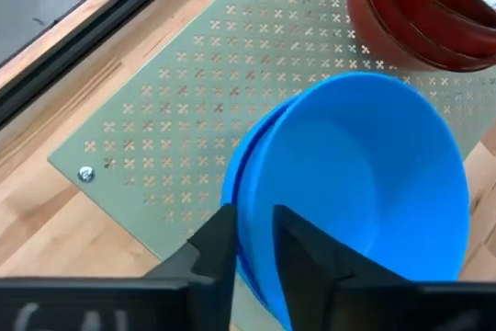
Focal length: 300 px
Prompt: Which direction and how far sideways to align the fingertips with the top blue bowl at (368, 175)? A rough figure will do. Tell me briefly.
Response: From here, 64 millimeters right.

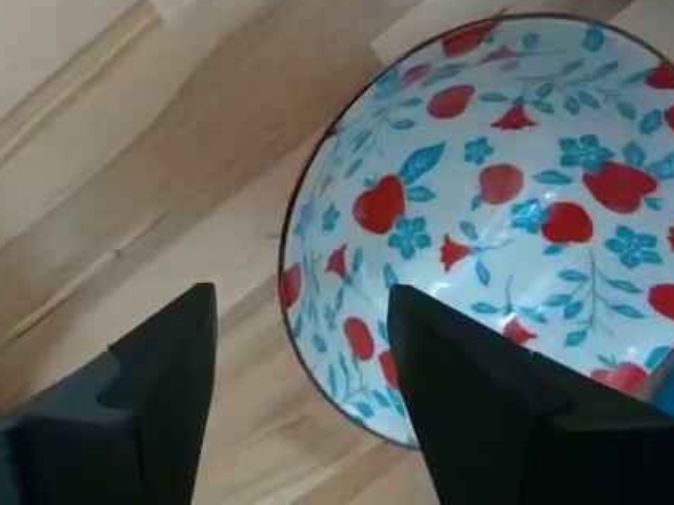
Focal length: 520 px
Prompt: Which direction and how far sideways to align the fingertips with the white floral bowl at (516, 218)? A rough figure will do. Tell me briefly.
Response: From here, 76 millimeters right.

